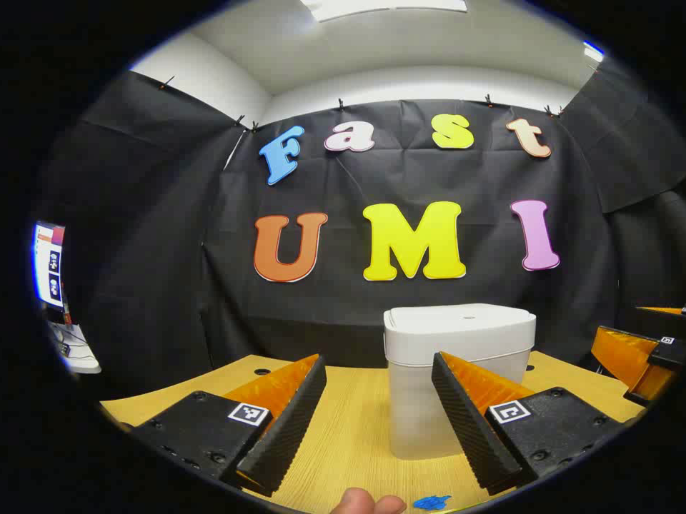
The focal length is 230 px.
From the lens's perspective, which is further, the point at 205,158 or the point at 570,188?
the point at 205,158

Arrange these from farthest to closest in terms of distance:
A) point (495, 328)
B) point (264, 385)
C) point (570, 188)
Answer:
point (570, 188) → point (495, 328) → point (264, 385)

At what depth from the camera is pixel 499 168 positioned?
2.232ft

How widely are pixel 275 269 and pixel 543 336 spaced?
1031mm

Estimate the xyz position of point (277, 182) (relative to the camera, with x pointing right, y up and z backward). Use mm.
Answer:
(-279, 344, -872)

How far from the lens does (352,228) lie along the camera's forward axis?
76.9 centimetres

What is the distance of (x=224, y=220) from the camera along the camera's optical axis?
861mm

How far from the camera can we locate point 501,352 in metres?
0.18

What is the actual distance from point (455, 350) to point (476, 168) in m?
0.83

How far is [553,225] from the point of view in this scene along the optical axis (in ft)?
1.90

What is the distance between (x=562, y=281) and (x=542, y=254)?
148mm

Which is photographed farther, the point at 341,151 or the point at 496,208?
the point at 341,151

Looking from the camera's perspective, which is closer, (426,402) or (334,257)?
(426,402)

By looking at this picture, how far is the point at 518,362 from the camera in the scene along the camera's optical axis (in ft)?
0.57

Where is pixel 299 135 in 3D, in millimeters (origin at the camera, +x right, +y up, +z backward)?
(-221, 622, -893)

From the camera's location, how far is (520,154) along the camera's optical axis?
0.65 meters

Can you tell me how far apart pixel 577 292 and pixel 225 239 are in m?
1.38

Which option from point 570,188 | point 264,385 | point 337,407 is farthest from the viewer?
point 570,188

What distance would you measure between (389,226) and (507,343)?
0.60m

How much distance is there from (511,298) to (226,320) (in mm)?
1073

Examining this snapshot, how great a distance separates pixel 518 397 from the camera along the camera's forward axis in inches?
2.52

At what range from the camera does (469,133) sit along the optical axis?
0.75 metres

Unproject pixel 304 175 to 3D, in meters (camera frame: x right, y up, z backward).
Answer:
(-0.162, 0.362, -0.851)
